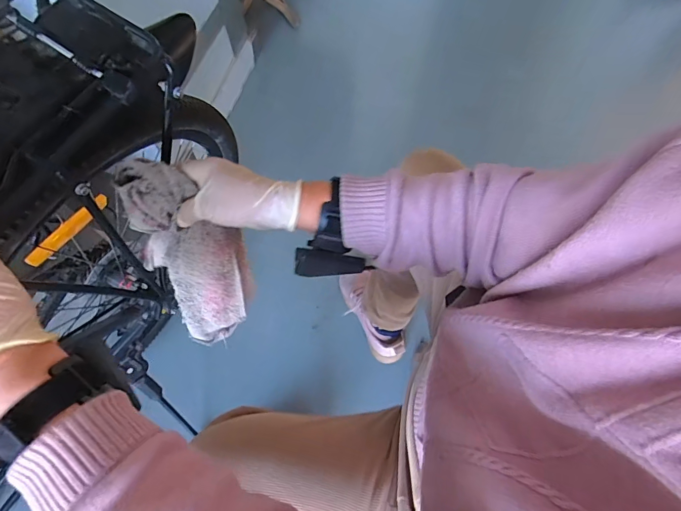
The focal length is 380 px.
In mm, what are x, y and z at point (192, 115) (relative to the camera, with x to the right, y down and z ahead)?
(-209, -199, 544)

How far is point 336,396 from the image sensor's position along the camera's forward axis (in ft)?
3.10

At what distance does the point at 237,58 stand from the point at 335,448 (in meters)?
1.30

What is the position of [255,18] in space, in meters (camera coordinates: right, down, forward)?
(-0.328, -0.916, 1.487)

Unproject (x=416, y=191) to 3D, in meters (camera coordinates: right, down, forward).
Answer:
(0.069, -0.058, 0.349)

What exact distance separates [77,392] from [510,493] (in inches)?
10.17

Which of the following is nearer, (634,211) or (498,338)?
(634,211)

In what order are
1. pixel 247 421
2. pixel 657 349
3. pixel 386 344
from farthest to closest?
1. pixel 386 344
2. pixel 247 421
3. pixel 657 349

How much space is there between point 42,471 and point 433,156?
1.906ft

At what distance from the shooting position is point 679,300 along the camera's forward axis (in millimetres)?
191

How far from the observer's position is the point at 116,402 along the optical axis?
24.3 centimetres

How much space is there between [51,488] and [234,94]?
4.625 feet

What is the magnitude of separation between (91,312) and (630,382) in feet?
2.10

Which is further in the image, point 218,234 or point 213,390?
point 213,390

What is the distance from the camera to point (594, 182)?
9.83 inches

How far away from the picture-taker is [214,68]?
1.30 meters

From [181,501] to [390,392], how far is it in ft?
2.59

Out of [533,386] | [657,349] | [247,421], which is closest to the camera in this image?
[657,349]

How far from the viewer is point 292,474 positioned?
405 mm

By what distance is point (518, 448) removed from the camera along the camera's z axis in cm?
23.7

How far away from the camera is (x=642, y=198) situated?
0.20 m

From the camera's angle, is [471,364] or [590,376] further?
[471,364]

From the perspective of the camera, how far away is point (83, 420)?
0.730 ft
